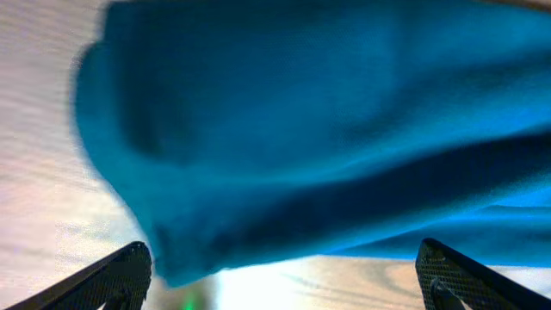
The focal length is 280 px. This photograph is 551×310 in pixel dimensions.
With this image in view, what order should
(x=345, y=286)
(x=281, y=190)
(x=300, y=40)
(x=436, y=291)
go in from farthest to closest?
(x=345, y=286)
(x=281, y=190)
(x=300, y=40)
(x=436, y=291)

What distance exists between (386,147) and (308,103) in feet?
0.17

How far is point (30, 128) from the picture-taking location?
149 millimetres

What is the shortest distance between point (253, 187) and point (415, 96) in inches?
4.19

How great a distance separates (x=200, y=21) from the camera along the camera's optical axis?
4.99 inches

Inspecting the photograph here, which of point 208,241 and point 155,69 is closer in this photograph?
point 155,69

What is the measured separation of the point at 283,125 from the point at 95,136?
10.3 centimetres

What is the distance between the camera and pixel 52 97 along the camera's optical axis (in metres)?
0.14

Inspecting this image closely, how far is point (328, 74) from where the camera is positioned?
0.14 m

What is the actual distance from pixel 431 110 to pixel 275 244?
0.414ft

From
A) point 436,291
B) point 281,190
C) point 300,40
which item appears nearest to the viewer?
point 436,291

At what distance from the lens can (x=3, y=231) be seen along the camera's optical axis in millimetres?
186

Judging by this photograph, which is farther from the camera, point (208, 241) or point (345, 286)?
point (345, 286)

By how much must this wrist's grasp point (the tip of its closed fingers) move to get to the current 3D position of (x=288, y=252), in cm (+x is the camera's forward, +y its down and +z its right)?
(9.6, 3.3, 0.9)

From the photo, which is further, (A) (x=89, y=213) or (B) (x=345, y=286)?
(B) (x=345, y=286)

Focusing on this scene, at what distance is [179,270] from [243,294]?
0.240 ft

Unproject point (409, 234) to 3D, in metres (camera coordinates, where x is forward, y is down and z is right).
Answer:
(0.209, 0.059, 0.099)

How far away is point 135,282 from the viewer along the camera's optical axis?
87 mm

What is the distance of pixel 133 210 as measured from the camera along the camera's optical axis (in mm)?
181

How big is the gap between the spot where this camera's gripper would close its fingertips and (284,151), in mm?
76

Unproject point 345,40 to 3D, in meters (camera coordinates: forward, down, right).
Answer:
(0.132, -0.055, 0.032)

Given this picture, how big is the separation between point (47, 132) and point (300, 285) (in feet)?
0.71

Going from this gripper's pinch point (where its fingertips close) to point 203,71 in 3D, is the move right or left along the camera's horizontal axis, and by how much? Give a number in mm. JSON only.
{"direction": "left", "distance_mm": 36}

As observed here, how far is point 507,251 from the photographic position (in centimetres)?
21.7

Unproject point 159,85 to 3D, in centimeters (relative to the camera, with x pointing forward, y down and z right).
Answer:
(14.1, -3.5, -6.0)

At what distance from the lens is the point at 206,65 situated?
137 millimetres

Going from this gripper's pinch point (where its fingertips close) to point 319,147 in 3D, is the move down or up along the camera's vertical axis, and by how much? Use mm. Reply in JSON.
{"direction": "up", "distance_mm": 38}
